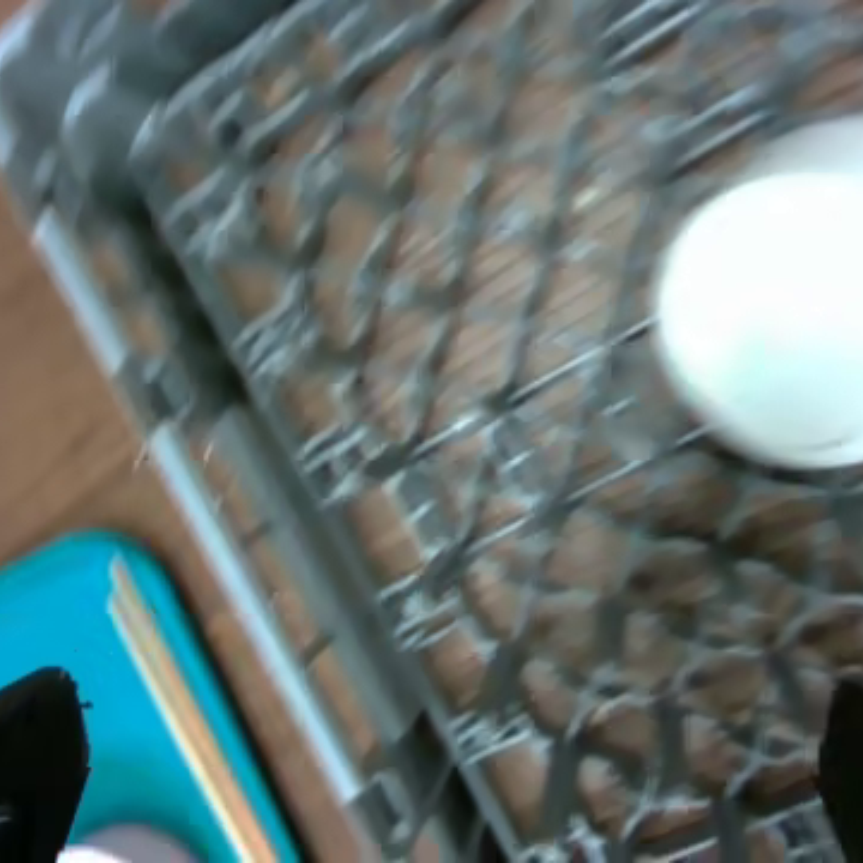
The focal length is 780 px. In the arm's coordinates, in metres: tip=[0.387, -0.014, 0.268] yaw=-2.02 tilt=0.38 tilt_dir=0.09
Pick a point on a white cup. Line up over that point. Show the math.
White cup: pixel (859, 276)
Where the gripper would land: (572, 445)
Offset right in the image ≈ 0.089 m
Offset up in the image ≈ 0.066 m
Image right, in the arm's axes = (cos(yaw), sin(yaw)) = (cos(-2.02), sin(-2.02)) = (-0.434, -0.901)
Image up, in the arm's axes = (-sin(yaw), cos(yaw)) = (0.901, -0.434)
Move = offset right × image right + offset up × image up = 0.089 × (-0.434, -0.901) + 0.066 × (0.901, -0.434) = (0.021, -0.109) m
New position = tip + move = (0.387, -0.014) + (0.021, -0.109) = (0.408, -0.123) m
Distance to move = √(0.021² + (-0.109)²) = 0.111 m
Already lined up (within 0.02 m)? 0.111 ≥ 0.02, so no
